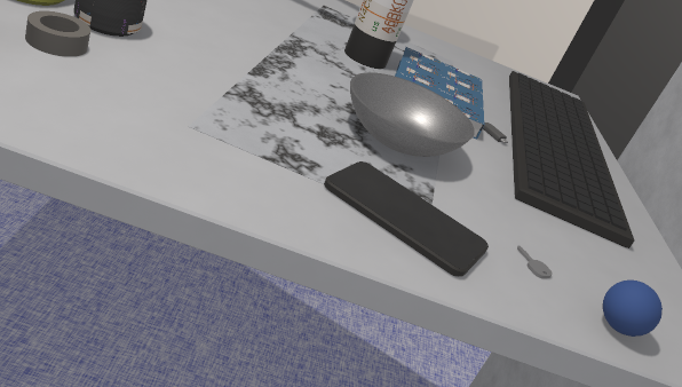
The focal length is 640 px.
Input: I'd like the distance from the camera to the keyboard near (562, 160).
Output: 75.4 cm
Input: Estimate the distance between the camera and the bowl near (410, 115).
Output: 71.3 cm
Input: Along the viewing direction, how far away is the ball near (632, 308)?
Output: 49.1 cm
